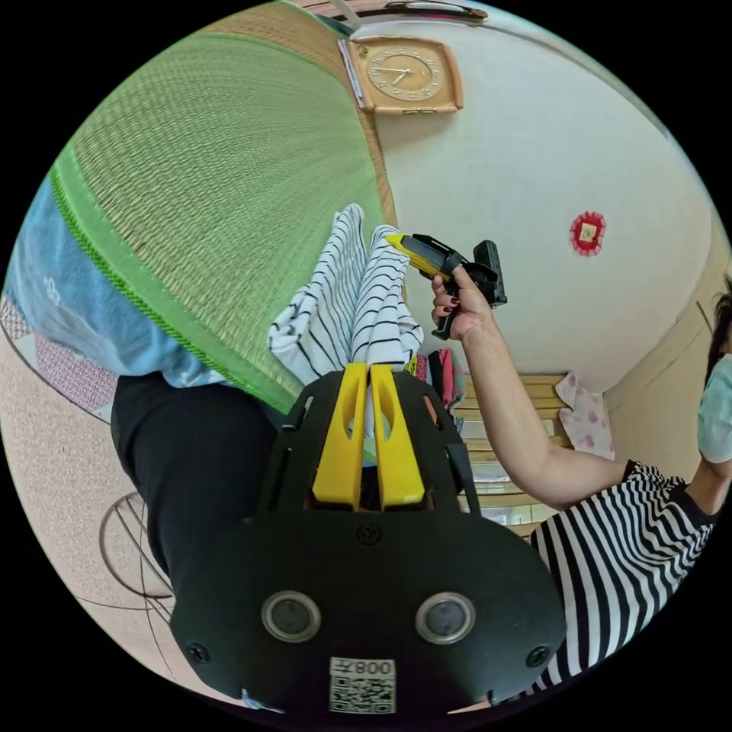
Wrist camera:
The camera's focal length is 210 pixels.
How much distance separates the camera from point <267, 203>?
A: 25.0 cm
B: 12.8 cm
B
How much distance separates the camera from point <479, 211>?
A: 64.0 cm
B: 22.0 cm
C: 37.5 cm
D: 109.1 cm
A
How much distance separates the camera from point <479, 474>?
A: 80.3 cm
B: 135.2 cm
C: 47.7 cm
B
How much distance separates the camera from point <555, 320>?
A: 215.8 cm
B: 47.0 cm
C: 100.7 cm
C
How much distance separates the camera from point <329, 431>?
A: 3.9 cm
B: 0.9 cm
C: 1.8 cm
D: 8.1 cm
D
